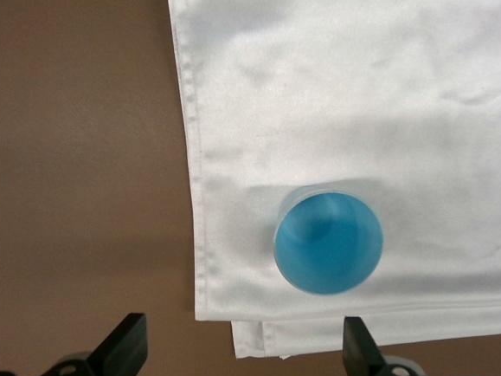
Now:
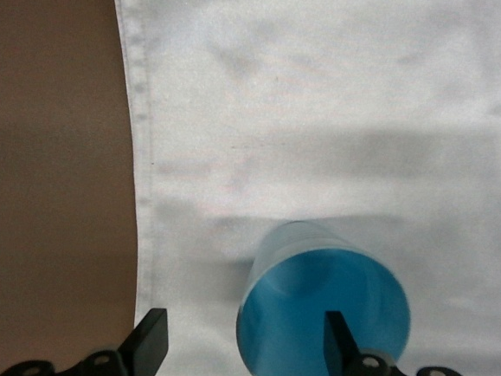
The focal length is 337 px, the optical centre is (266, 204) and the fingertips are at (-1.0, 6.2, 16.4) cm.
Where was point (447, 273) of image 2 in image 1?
[419, 218]
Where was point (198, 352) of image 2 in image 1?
[242, 285]
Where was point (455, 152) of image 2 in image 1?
[418, 128]
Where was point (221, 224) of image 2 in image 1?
[252, 192]
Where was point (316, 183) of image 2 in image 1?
[318, 157]
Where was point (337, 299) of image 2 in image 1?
[337, 241]
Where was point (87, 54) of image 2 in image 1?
[152, 78]
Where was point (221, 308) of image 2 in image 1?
[256, 253]
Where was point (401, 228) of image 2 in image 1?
[382, 186]
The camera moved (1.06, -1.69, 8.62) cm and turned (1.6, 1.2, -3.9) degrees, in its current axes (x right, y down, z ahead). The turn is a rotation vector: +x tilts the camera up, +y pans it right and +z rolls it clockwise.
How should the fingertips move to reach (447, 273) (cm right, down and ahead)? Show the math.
In image 1: (419, 218)
Lens distortion: small
Corrected for the turn = (419, 218) rotated by (-1.6, -1.2, 3.9) degrees = (409, 237)
Parallax in x = 409 − 447 = -38 px
Pixels from centre = 409 − 266 = 143 px
Depth = (focal length × move right − pixels from centre × move ahead) ÷ parallax = (337 × 1.06 − 143 × 8.62) ÷ (-38) = (357.22 − 1232.66) ÷ (-38) = -875.44 ÷ (-38) = 23.0 cm
Right of the camera = (x − centre x) × depth ÷ focal length = (447 − 266) × 23.0 ÷ 337 = 12.4 cm
Down from the camera = (y − centre y) × depth ÷ focal length = (273 − 204) × 23.0 ÷ 337 = 4.7 cm
From the fingertips = (right, down, depth) − fingertips = (12.4, 4.7, 23.0) − (-1.0, 6.2, 16.4) = (13.4, -1.5, 6.6) cm
Would the fingertips close on that exact spot? no
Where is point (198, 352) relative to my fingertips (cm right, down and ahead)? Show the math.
In image 1: (242, 285)
Lens distortion: small
Corrected for the turn = (242, 285) rotated by (-1.6, -1.2, 3.9) degrees = (229, 293)
Parallax in y = 293 − 352 = -59 px
Pixels from centre = 293 − 204 = 89 px
Depth = (focal length × move down − pixels from centre × move ahead) ÷ parallax = (337 × (-1.69) − 89 × 8.62) ÷ (-59) = (-569.53 − 767.18) ÷ (-59) = -1336.71 ÷ (-59) = 22.7 cm
Right of the camera = (x − centre x) × depth ÷ focal length = (198 − 266) × 22.7 ÷ 337 = -4.6 cm
Down from the camera = (y − centre y) × depth ÷ focal length = (352 − 204) × 22.7 ÷ 337 = 10.0 cm
From the fingertips = (right, down, depth) − fingertips = (-4.6, 10.0, 22.7) − (-1.0, 6.2, 16.4) = (-3.6, 3.8, 6.3) cm
Would the fingertips close on that exact spot? no
